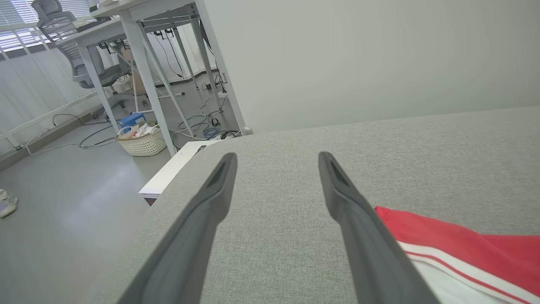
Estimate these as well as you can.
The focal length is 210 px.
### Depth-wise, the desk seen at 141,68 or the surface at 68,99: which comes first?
the desk seen at 141,68

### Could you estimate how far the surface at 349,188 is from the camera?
3.1 inches

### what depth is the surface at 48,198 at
58.6 inches

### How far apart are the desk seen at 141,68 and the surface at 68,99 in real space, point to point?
106.8 inches

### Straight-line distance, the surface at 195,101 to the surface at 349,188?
92.0 inches

